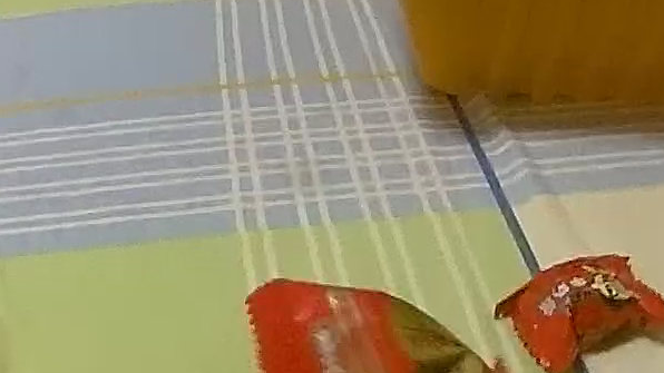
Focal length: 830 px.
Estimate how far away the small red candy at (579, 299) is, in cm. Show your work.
True size ≈ 2.5 cm
Opposite edges: (563, 261), (602, 350)
Size in the image = √((602 - 563)² + (350 - 261)²) = 97 px
Distance = focal length × true size / size in the image = 830 × 2.5 / 97 = 21.4 cm
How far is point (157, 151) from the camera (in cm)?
25.9
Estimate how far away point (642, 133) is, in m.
0.275
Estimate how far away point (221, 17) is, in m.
0.325
